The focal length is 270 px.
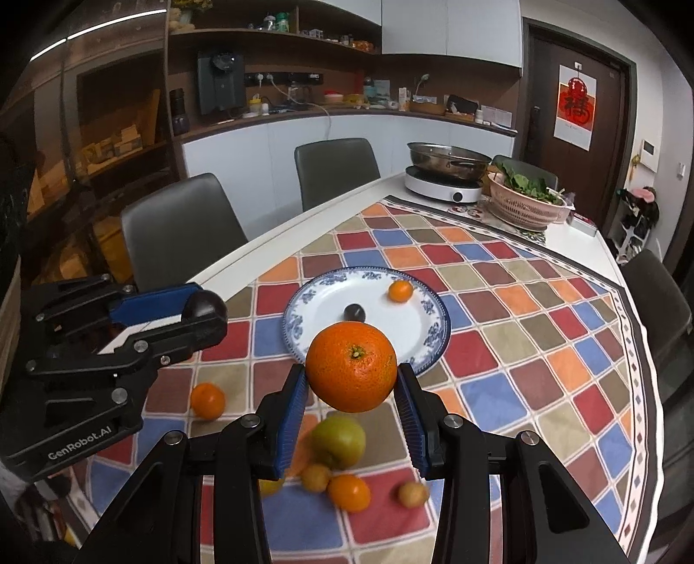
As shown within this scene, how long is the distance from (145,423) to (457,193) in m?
0.81

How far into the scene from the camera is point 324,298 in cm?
38.4

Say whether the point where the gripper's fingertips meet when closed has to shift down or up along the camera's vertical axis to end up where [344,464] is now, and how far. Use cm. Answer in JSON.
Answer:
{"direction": "down", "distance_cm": 10.2}

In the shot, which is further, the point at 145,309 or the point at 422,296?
the point at 422,296

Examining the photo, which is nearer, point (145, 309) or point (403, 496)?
point (145, 309)

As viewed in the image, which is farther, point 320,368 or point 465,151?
point 465,151

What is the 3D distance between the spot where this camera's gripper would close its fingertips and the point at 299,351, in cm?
18.4

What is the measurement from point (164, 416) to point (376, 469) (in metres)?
0.24

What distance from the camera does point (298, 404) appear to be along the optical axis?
0.10m

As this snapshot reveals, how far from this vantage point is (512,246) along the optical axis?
20.67 inches

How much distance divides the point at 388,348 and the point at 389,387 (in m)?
0.02

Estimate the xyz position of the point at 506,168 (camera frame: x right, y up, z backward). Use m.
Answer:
(0.477, 0.400, -0.646)

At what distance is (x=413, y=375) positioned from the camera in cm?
10.6

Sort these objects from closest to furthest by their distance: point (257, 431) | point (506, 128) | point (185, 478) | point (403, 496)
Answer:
point (185, 478), point (257, 431), point (403, 496), point (506, 128)

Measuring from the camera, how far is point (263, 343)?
1.069 feet

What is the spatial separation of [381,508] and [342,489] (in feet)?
0.15

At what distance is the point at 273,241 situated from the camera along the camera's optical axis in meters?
0.53

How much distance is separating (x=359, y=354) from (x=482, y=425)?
8.59 inches

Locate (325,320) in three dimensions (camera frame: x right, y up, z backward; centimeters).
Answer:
(-3.4, -2.8, -35.3)

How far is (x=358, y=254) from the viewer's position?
1.588 ft

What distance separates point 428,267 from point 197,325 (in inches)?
15.92

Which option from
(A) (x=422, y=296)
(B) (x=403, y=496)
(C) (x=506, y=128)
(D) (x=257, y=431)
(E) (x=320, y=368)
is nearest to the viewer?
(D) (x=257, y=431)

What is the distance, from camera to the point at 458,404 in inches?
10.13

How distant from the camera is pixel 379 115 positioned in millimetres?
1468

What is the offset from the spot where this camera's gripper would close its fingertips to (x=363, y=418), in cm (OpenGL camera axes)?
(1.2, -8.4, -12.1)

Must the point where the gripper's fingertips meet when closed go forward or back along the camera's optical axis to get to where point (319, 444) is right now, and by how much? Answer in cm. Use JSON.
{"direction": "forward", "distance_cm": 6.9}

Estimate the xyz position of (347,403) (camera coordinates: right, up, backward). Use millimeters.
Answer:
(-1, -43, -104)
